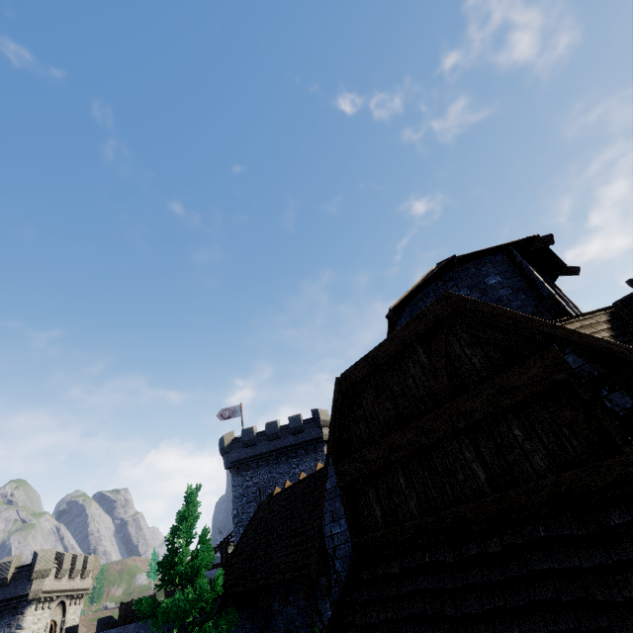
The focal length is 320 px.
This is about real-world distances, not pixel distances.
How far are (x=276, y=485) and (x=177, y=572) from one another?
20.9 meters

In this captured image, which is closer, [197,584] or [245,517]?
[197,584]

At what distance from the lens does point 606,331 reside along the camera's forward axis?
647 centimetres

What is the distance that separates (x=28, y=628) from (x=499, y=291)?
43134mm

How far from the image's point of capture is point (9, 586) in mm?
27094

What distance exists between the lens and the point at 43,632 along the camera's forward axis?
27922mm

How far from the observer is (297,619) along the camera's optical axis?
10320mm

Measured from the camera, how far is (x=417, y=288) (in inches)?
377

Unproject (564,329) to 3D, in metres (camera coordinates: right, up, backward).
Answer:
(3.01, -0.16, -3.84)

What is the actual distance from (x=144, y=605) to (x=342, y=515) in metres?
9.72

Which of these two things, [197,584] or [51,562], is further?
[51,562]

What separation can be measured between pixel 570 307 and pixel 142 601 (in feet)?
55.2

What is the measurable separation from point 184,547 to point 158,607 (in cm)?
176

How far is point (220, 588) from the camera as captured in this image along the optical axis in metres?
11.2

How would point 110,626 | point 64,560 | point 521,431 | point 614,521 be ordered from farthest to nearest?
point 64,560 > point 110,626 > point 521,431 > point 614,521

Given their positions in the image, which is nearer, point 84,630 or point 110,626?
point 110,626

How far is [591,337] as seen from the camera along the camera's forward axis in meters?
3.62

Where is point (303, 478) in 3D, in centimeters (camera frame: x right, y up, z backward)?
(-59, -715, -1400)

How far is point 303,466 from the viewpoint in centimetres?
3094

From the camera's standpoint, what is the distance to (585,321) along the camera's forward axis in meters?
6.89

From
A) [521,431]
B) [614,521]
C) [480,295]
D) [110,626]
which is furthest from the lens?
[110,626]

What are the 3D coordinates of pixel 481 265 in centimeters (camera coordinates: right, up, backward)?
(463, 143, -891)

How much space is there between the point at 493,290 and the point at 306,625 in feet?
38.3
